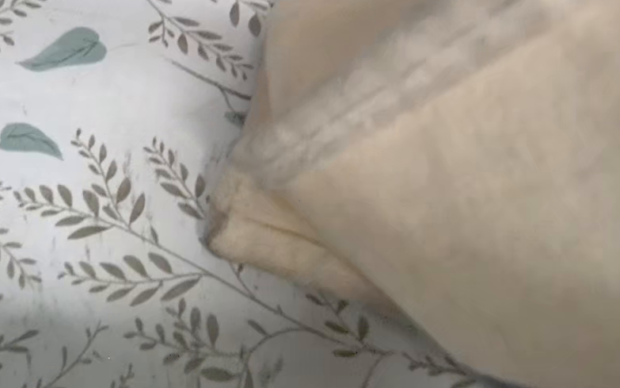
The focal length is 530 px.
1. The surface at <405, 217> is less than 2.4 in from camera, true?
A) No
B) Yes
A
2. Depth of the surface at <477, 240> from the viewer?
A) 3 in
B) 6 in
A
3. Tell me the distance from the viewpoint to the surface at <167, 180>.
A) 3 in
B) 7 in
B
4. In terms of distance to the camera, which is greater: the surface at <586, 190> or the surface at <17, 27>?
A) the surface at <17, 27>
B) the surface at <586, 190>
A
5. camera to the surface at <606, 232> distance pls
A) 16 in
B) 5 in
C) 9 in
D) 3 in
D
